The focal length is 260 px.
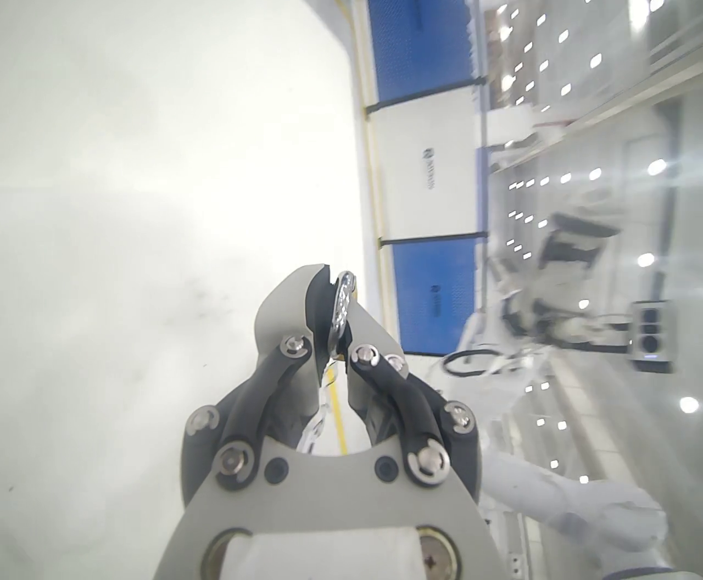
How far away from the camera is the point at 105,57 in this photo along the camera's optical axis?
0.490 ft

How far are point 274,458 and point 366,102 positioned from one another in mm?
3318

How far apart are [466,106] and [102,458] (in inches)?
124.10

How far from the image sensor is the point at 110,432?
162 mm

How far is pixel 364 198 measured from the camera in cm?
284.6

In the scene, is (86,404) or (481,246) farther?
(481,246)

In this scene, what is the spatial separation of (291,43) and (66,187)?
0.356 meters

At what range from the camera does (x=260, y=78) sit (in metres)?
0.291

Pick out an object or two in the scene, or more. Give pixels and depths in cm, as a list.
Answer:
- blue panel [437, 294]: 304.1 cm
- white wall panel [428, 169]: 265.6 cm

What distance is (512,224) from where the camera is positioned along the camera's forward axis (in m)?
5.465

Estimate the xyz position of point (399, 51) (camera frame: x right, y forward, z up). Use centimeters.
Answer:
(55.6, 241.3, 229.5)

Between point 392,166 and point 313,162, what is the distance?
270.4 cm

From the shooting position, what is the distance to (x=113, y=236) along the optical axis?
0.535ft

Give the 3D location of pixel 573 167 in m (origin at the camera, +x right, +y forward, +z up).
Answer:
(4.259, 4.538, 2.243)

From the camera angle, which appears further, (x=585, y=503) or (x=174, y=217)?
(x=585, y=503)

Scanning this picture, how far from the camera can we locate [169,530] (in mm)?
201

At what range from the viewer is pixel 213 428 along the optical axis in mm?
69

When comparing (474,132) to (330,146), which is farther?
(474,132)
